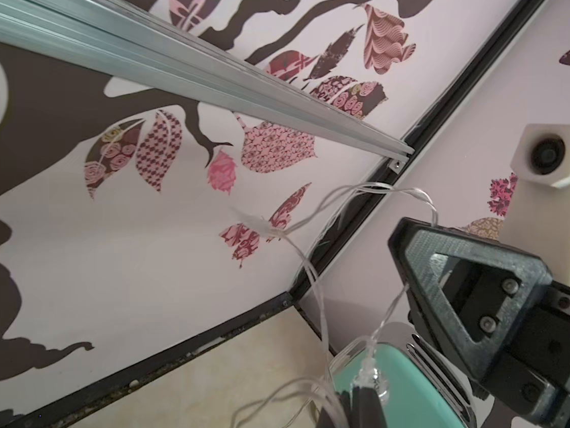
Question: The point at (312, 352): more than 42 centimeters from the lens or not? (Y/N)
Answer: Y

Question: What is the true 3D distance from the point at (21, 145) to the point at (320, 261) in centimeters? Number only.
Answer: 68.5

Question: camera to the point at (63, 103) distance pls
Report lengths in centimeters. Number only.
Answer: 24.8

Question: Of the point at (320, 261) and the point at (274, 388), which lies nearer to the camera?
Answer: point at (274, 388)

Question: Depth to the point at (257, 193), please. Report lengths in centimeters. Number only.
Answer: 50.3

